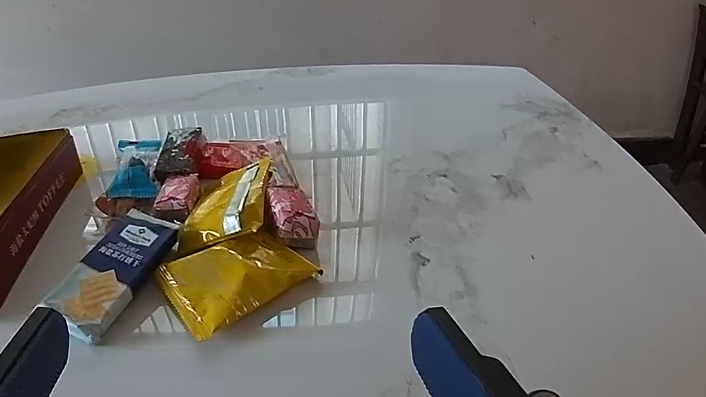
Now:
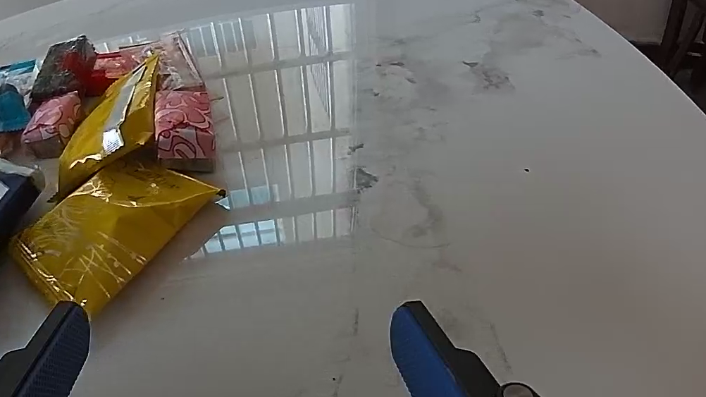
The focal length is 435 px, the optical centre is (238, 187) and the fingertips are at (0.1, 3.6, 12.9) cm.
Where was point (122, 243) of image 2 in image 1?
[245, 290]
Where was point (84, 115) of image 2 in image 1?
[202, 194]
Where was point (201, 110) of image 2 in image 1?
[306, 203]
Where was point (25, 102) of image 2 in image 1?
[150, 175]
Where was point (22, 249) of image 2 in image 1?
[168, 281]
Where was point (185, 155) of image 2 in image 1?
[300, 235]
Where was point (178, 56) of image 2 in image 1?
[279, 158]
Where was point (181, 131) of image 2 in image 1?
[299, 219]
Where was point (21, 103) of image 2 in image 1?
[148, 176]
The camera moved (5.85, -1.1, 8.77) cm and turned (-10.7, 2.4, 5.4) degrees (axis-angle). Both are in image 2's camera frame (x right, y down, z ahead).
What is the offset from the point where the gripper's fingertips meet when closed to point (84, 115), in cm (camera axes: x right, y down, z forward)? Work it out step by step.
Same point in image 1: (202, 194)
Lens distortion: too large to triangulate
Depth by eye ≈ 29.2 cm
Right of the camera ≈ -11.0 cm
Down from the camera ≈ -5.1 cm
Offset = (right, down, depth) - fingertips = (-11.0, -5.1, 29.2) - (0.1, 3.6, 12.9) = (-11.1, -8.7, 16.3) cm
Would closing now pinch that exact spot? no
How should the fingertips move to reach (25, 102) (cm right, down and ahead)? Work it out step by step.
Same point in image 1: (150, 175)
Lens distortion: too large to triangulate
Depth by eye ≈ 28.8 cm
Right of the camera ≈ -15.6 cm
Down from the camera ≈ -6.3 cm
Offset = (right, down, depth) - fingertips = (-15.6, -6.3, 28.8) - (0.1, 3.6, 12.9) = (-15.7, -9.9, 15.9) cm
Would closing now pinch that exact spot? no
